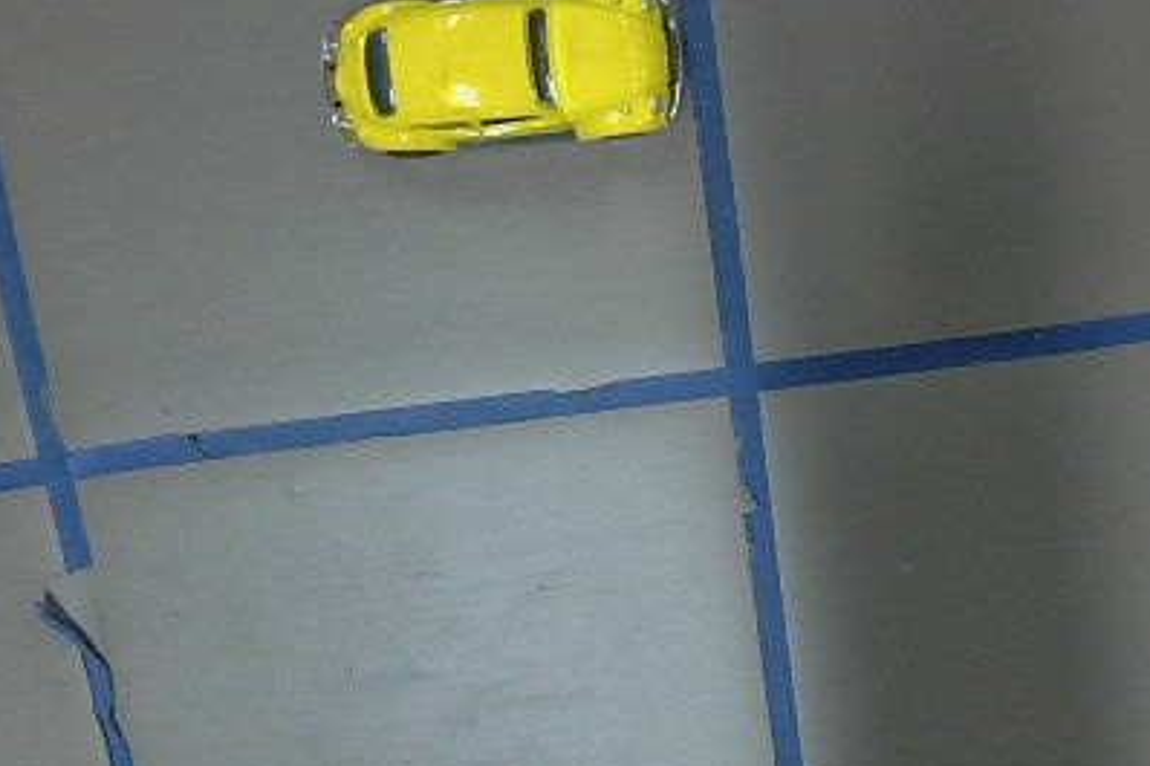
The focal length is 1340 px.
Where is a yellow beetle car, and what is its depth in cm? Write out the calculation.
Pixel: (429, 76)
Endpoints: (327, 87), (678, 52)
Size in pixels = sqrt((678 - 327)^2 + (87 - 52)^2) = 353 px
Actual size ≈ 11.3 cm
Depth = focal length * actual size / size in pixels = 1340 * 11.3 / 353 = 42.9 cm
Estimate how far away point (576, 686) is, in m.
0.48
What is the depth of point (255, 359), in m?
0.46
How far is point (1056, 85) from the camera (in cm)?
44.3
